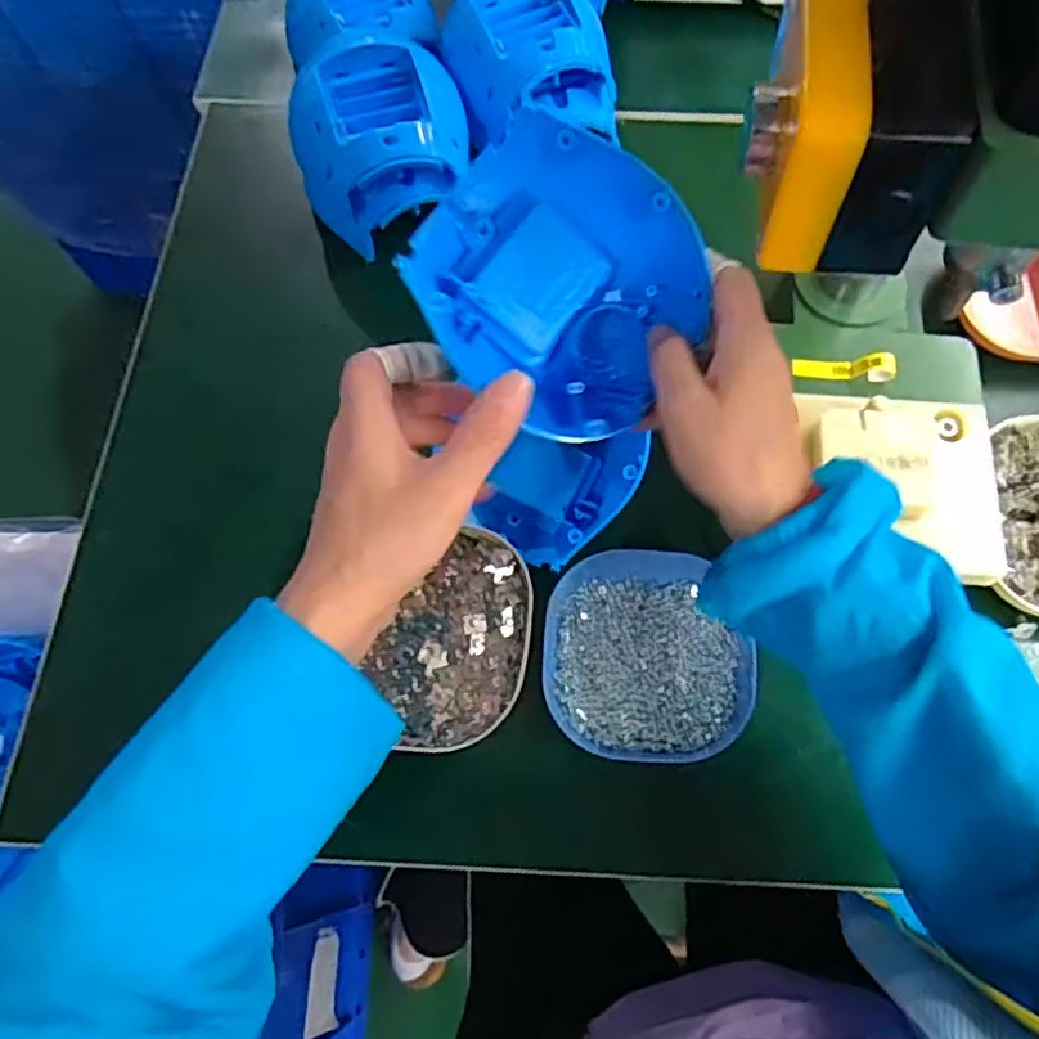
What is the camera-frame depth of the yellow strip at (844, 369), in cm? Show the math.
Opposite edges: (791, 366), (897, 366)
Physical size across the view ≈ 7.0 cm
Apparent size = 897 − 791 = 106 px
Focal length ≈ 770 px
Depth = focal length × physical size / apparent size = 770 × 7.0 / 106 = 50.8 cm
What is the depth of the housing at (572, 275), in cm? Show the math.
Opposite edges: (473, 159), (703, 346)
Physical size across the view ≈ 14.9 cm
Apparent size = √((703 − 473)² + (346 − 159)²) = 296 px
Depth = focal length × physical size / apparent size = 770 × 14.9 / 296 = 38.8 cm
